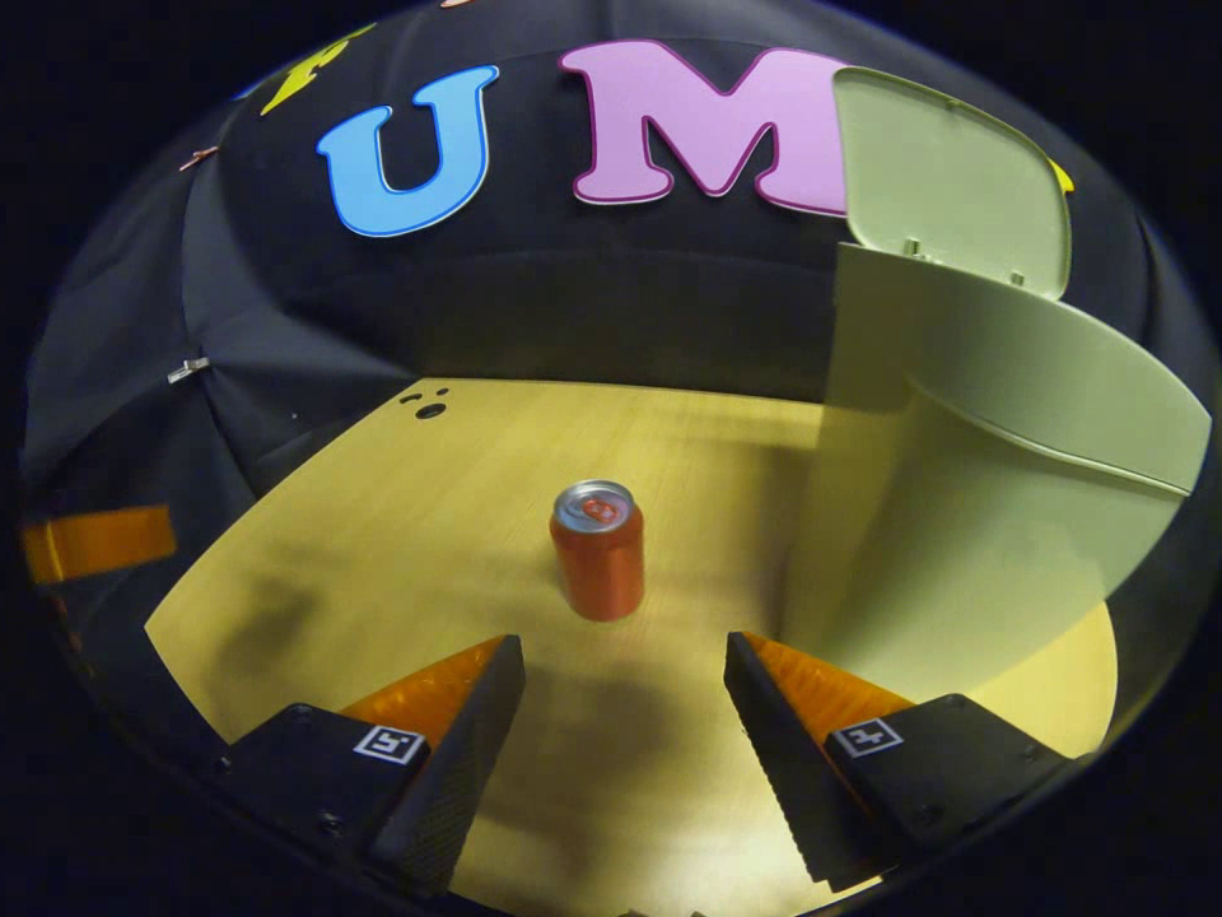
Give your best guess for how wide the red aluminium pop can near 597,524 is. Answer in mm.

56

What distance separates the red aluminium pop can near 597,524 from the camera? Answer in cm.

25.0

